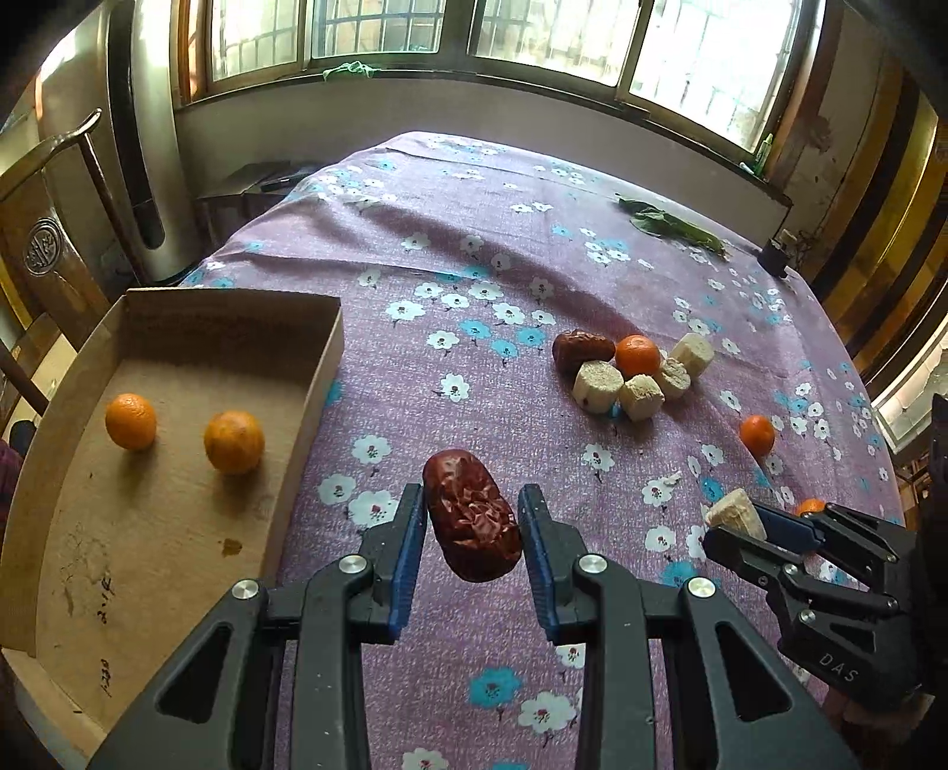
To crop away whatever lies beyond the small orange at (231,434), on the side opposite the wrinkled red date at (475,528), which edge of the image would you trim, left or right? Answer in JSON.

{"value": "left"}

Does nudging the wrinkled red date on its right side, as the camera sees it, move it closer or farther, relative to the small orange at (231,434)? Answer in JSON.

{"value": "closer"}

